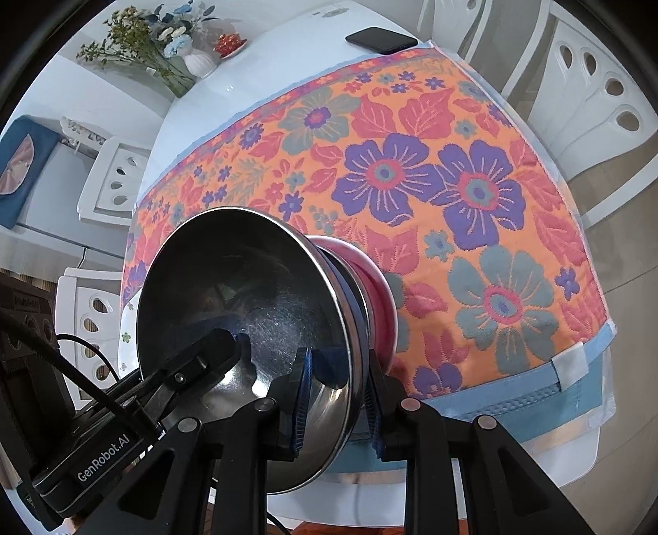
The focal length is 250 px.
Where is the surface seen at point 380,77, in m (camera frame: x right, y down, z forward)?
(0.071, -0.309, 0.264)

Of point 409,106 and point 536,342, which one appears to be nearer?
point 536,342

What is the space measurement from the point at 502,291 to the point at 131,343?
1.665 feet

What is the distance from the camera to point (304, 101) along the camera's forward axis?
30.7 centimetres

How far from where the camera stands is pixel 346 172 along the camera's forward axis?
25.4 cm

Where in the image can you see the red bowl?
(378, 292)

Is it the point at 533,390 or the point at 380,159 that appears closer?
the point at 533,390

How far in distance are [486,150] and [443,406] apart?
0.815ft

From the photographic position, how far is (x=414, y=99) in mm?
237

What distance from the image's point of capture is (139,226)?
446 mm

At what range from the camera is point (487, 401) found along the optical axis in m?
0.166

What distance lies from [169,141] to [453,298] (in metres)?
0.769

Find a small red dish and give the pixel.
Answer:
(230, 43)

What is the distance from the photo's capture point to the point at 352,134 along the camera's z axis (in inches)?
10.26

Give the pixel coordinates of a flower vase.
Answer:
(197,61)

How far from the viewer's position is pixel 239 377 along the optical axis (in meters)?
0.142

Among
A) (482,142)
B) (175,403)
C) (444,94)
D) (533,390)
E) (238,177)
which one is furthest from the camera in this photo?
(238,177)

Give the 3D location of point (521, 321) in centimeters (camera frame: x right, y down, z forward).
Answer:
(15.7, 2.4, 16.5)

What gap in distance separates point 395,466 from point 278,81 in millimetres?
619

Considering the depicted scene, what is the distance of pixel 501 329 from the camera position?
0.564 ft
